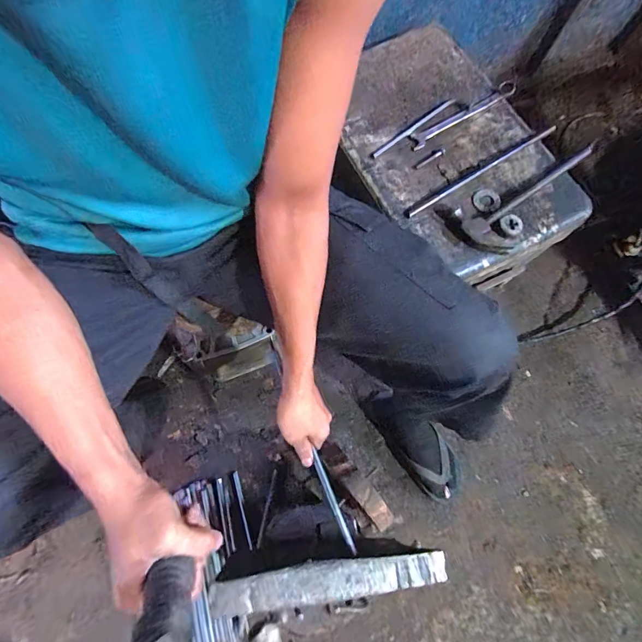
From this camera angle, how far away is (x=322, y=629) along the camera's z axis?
22.82 inches

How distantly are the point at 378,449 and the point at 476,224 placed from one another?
1.771 feet

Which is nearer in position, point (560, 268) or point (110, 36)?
point (110, 36)

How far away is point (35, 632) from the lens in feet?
2.411

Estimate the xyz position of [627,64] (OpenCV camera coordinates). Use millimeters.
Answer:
(1027, -859, 1211)

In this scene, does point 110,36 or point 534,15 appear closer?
point 110,36

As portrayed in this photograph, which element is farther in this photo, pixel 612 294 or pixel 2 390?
pixel 612 294

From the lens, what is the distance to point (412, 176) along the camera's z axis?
613mm

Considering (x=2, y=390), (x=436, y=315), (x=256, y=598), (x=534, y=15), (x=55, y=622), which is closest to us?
(x=2, y=390)

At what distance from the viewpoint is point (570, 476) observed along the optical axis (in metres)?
0.843

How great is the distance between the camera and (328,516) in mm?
675

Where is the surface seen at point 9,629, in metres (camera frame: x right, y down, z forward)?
(-0.632, 0.625, 0.731)

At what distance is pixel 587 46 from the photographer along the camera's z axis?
1.040m

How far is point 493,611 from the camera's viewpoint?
29.93 inches

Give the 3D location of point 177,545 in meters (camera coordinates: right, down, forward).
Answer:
(-0.120, 0.187, 0.302)

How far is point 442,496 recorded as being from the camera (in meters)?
0.778

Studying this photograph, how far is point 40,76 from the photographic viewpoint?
0.207 metres

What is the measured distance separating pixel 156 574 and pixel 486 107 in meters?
0.813

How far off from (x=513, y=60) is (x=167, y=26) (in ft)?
3.877

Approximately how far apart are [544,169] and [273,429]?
75.4 cm

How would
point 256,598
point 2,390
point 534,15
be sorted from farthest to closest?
point 534,15, point 256,598, point 2,390

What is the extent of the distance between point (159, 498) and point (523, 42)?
1.329 metres

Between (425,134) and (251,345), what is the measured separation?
20.72 inches
